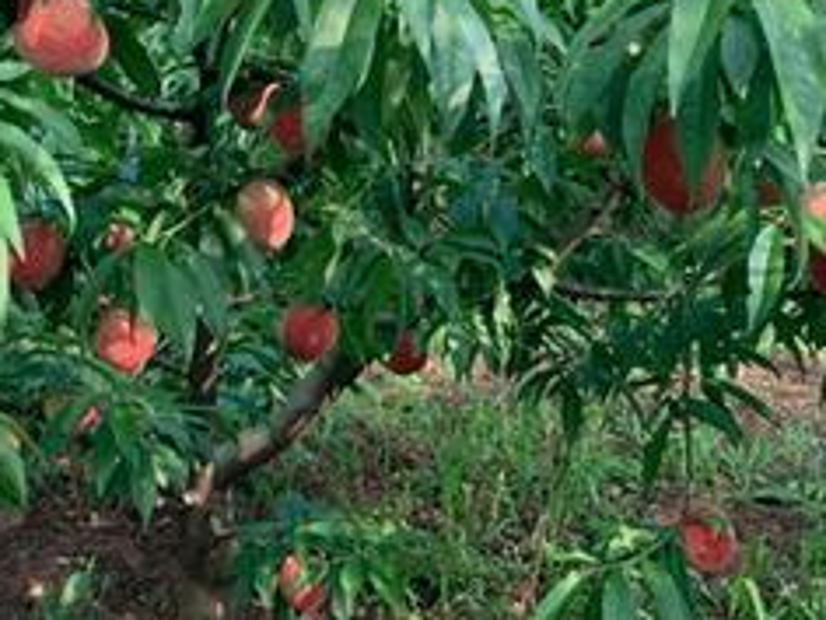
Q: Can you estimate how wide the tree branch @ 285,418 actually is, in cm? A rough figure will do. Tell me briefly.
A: The real width of the tree branch @ 285,418 is roughly 3 centimetres.
